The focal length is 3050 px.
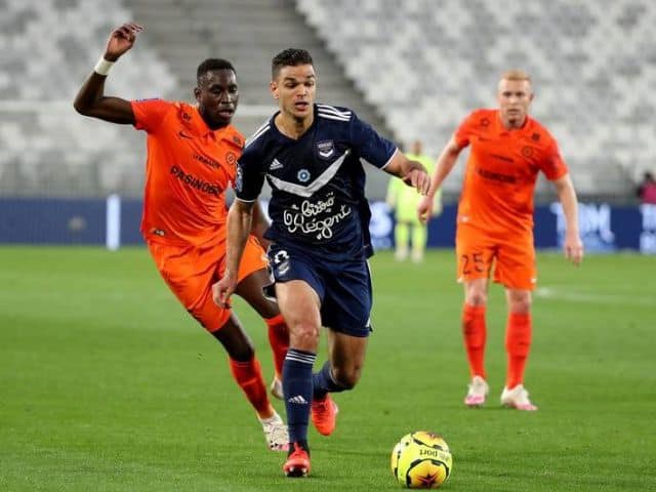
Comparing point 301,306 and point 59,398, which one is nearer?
point 301,306

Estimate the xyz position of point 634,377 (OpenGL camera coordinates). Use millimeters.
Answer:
(2466, -1058, -24531)

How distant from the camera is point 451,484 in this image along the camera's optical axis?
14320 millimetres

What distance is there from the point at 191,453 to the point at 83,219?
159ft

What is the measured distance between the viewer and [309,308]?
1494 centimetres

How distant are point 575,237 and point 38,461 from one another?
20.4ft

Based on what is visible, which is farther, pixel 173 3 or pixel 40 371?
pixel 173 3

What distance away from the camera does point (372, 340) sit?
30.5 metres

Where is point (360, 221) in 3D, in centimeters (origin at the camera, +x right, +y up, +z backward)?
(17, 13, -1600)

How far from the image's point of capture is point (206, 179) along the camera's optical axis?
18.1 metres

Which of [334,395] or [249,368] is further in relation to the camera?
[334,395]

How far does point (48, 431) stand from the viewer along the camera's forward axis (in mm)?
17734

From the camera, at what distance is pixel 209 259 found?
17.9 meters

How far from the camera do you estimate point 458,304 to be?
3944 centimetres

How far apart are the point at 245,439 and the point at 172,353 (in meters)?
9.97

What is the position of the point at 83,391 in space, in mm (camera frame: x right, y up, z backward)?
(-1745, -1035, -21797)

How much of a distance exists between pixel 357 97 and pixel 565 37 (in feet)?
25.9

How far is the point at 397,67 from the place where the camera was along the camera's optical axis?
74187mm

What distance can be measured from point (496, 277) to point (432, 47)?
53479 mm

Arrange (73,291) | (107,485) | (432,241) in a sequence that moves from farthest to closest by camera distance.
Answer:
(432,241) → (73,291) → (107,485)

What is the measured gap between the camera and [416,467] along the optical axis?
545 inches

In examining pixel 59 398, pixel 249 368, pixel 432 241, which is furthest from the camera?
pixel 432 241

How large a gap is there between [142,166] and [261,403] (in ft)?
159
